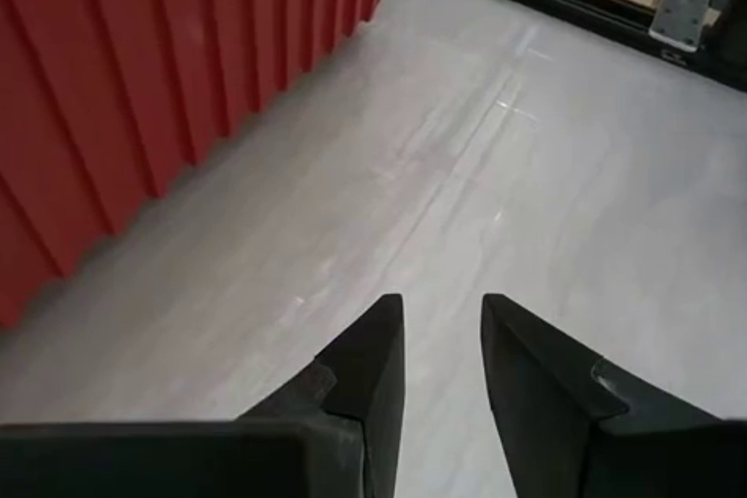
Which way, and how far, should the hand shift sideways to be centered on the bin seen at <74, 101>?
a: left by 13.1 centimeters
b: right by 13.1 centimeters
a
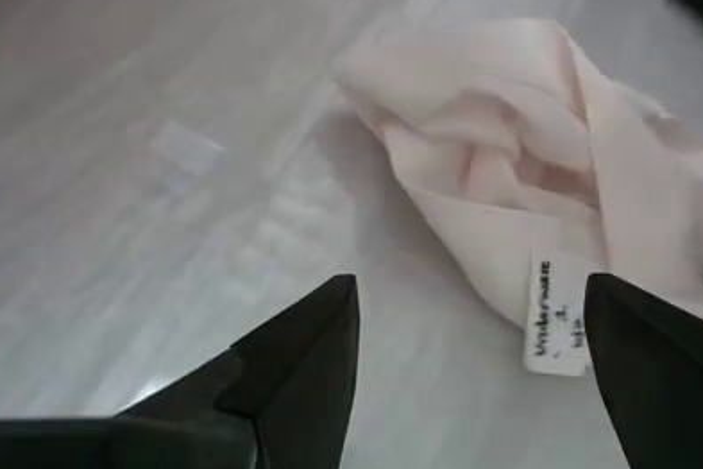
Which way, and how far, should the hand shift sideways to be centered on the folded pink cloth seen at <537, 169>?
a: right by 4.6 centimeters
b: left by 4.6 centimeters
a
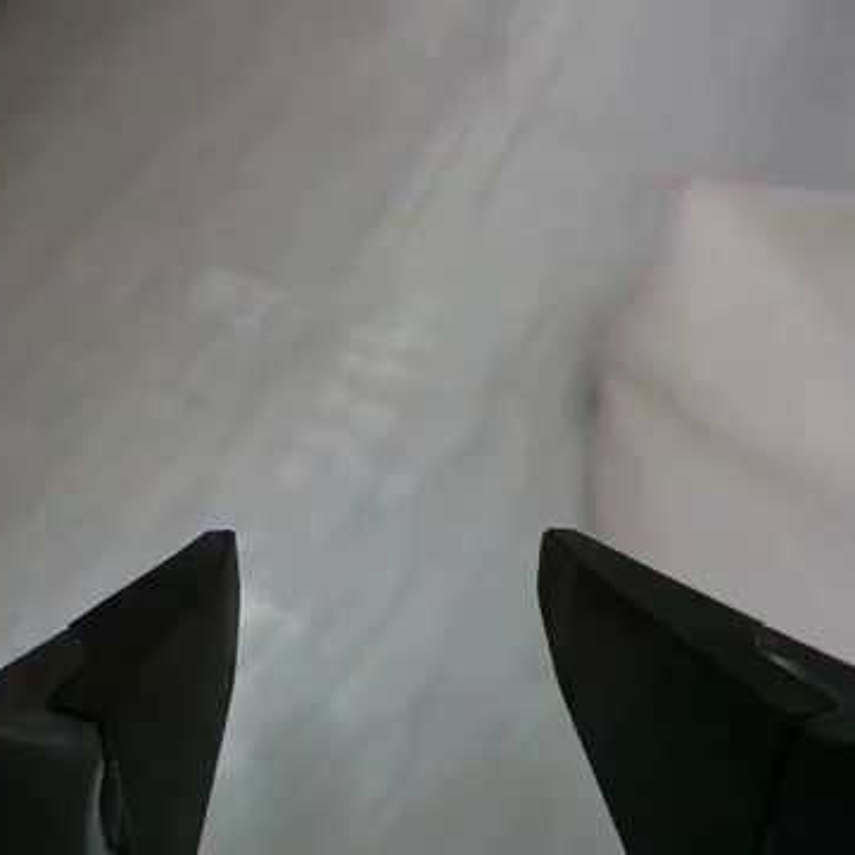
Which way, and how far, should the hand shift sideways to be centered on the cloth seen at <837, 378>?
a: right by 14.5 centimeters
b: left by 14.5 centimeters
a
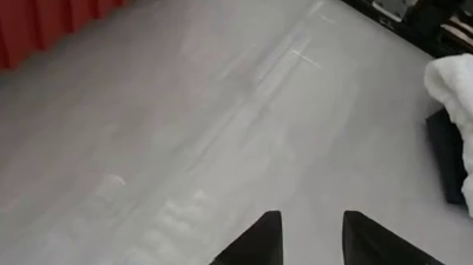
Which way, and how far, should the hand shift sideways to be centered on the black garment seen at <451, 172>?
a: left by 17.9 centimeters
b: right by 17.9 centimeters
b
